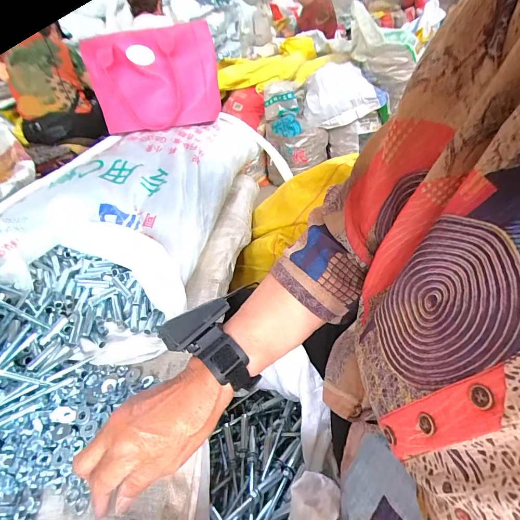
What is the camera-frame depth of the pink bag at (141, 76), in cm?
67.5
